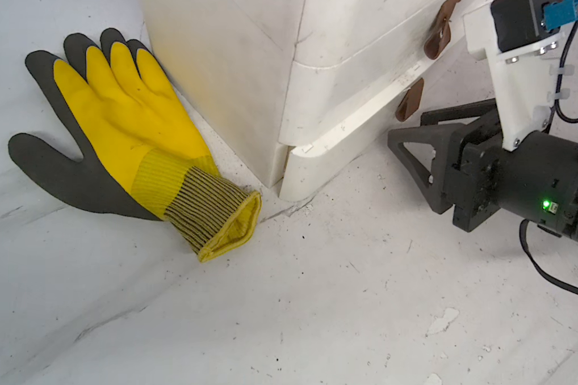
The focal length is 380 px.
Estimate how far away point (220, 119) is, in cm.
32.7
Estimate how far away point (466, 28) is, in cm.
25.4
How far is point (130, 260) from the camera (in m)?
0.297
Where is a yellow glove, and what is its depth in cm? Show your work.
Position in the image: (134, 122)
Edge pixels: (70, 35), (234, 248)
Apparent span = sqrt((234 - 70)^2 + (248 - 35)^2) = 269 px
Actual span ≈ 23.4 cm
Distance from the camera = focal length * actual span / apparent span = 380 * 23.4 / 269 = 33.1 cm
